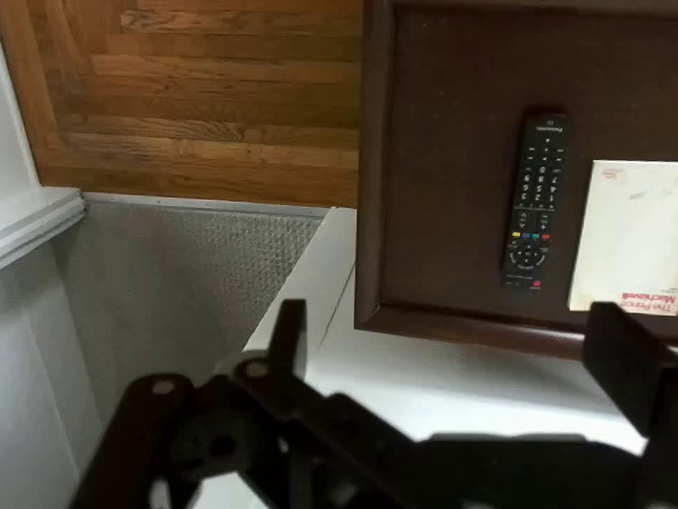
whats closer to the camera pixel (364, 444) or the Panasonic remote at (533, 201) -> pixel (364, 444)
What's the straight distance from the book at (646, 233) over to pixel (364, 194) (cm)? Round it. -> 32 centimeters
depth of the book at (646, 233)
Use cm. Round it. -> 57 centimeters
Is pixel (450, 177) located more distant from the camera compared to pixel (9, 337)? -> no
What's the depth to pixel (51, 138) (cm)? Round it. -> 156 centimeters
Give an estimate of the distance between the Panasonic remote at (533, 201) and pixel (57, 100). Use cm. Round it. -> 143 centimeters
